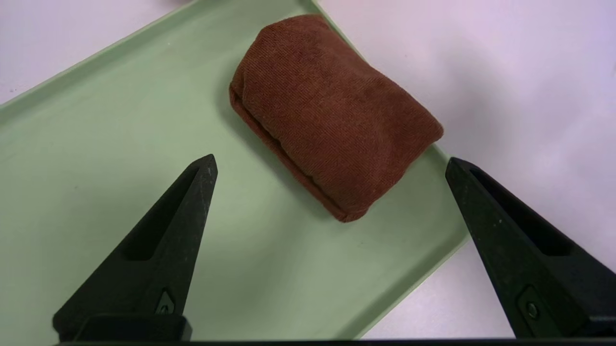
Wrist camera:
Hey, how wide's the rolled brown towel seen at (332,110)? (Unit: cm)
About 8.4 cm across.
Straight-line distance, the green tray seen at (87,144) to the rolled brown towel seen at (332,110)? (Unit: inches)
About 7.0 in, straight-line.
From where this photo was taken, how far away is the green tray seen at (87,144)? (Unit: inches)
Depth: 8.7 in.
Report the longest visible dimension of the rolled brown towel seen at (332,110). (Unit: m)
I make the rolled brown towel seen at (332,110) about 0.120 m.
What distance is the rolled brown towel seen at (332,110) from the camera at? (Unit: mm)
About 178 mm.
